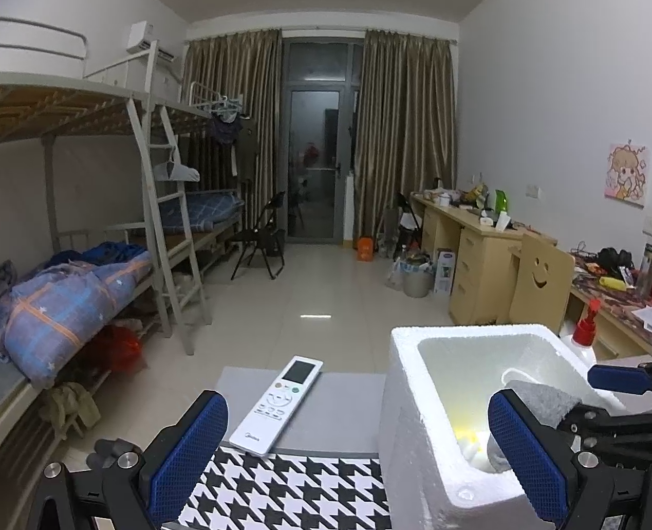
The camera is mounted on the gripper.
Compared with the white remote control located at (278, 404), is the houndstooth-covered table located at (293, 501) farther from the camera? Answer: no
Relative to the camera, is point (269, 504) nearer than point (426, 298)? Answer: yes
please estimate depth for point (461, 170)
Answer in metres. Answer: 3.27 m
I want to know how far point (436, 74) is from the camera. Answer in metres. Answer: 3.15 m
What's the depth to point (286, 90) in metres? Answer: 3.44 m
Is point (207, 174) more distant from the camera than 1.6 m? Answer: yes
